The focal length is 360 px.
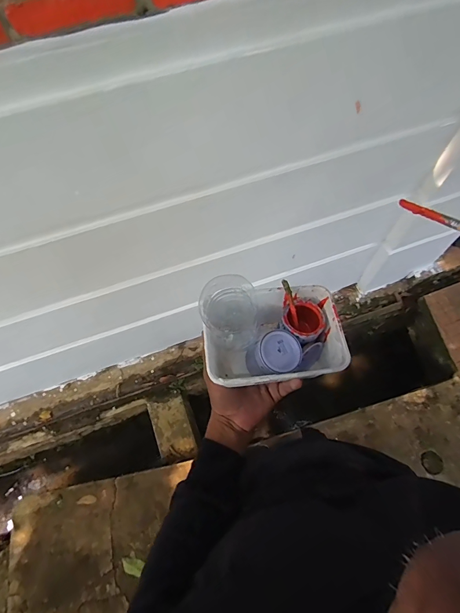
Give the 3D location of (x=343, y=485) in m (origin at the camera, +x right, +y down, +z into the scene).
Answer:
(0.116, 0.183, 0.364)

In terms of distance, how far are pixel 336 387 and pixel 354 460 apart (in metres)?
1.677

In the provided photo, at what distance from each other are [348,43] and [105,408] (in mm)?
1491

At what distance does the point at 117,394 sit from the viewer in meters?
1.551

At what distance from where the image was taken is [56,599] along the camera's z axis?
1230 millimetres

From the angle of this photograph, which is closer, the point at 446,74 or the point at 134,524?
the point at 446,74

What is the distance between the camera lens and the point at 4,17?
0.466m

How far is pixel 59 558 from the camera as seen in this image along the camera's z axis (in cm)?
127.8

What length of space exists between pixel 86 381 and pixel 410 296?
5.046ft

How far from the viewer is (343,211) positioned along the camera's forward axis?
1.228 m

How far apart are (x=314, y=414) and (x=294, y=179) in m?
1.425

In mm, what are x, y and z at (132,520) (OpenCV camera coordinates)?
(-361, 794, 1321)

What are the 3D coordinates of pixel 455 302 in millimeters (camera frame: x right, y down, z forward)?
(968, -19, 1528)

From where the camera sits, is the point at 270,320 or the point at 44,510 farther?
the point at 44,510

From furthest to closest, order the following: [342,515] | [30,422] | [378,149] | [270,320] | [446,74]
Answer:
[30,422]
[378,149]
[446,74]
[270,320]
[342,515]

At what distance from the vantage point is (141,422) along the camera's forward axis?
5.617 ft

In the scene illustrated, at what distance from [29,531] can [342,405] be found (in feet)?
5.129

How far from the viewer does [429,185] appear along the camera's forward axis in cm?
107.5

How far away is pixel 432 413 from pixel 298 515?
1306 mm

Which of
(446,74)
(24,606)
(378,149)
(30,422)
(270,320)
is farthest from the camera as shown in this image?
(30,422)

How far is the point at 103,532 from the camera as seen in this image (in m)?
1.311

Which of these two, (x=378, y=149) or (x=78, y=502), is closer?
(x=378, y=149)

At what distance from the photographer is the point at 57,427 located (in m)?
1.533
